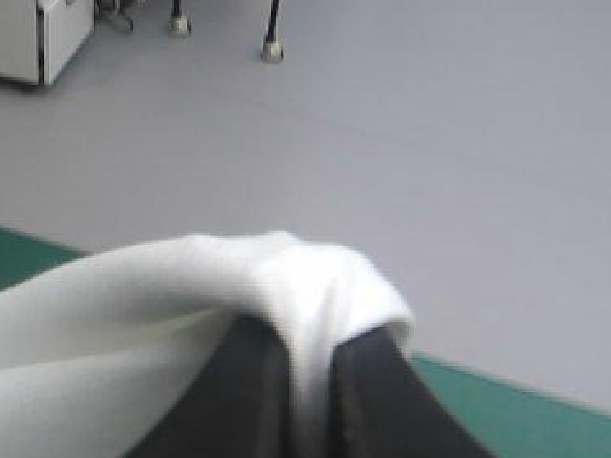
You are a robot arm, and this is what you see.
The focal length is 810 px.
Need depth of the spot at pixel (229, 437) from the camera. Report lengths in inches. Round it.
about 3 in
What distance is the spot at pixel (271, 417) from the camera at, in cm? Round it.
about 9 cm
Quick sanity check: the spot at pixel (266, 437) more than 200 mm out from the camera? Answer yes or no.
no
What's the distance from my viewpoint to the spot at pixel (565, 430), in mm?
about 804 mm
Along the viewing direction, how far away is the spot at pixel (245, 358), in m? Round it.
about 0.10 m
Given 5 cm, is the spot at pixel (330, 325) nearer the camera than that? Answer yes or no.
no
